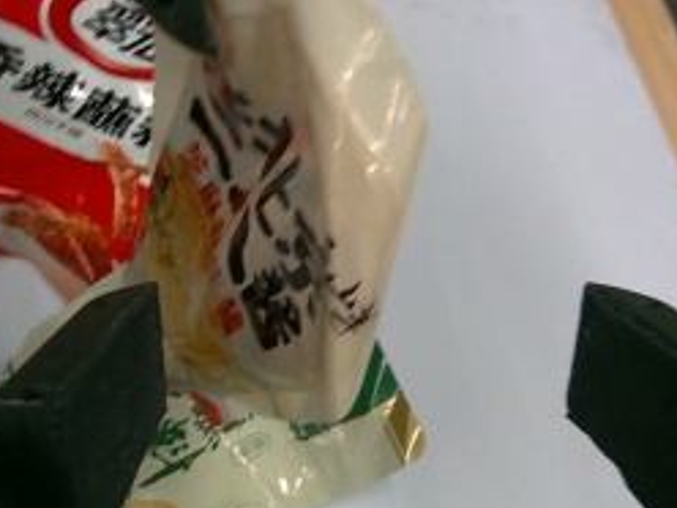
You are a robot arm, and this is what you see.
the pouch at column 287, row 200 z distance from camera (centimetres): 9.4
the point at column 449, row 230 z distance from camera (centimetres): 32.3
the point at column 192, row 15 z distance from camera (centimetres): 9.0
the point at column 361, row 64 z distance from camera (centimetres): 7.9
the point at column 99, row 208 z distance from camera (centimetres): 24.4
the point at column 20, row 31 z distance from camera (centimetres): 28.5
